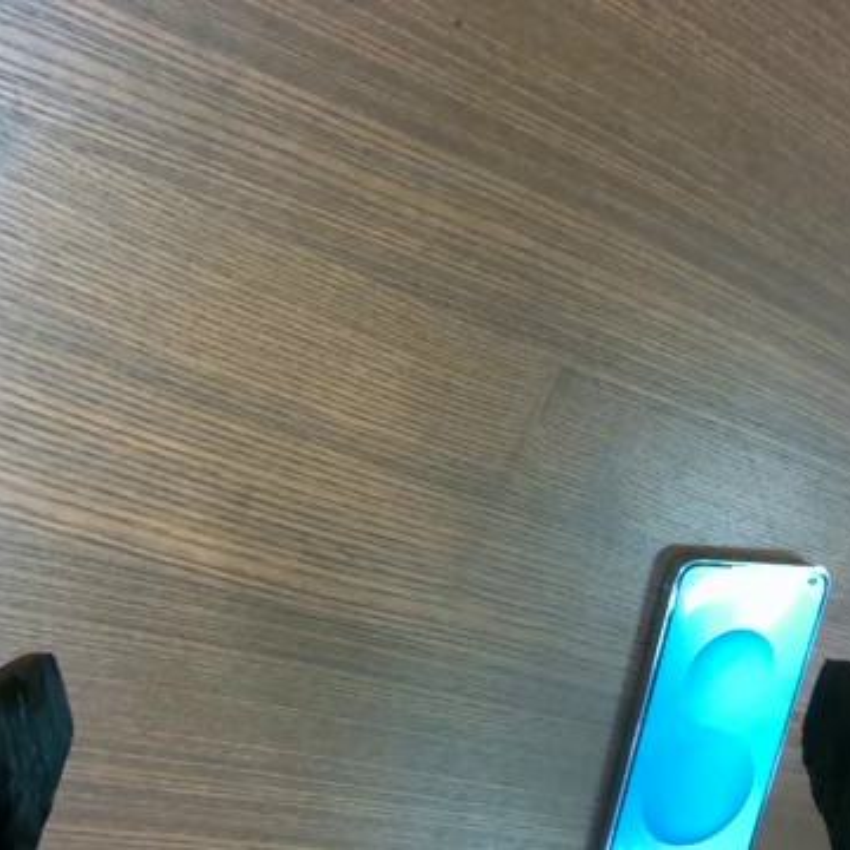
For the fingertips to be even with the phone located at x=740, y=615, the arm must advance sixteen centimetres.
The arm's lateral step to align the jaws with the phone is eleven centimetres to the right.
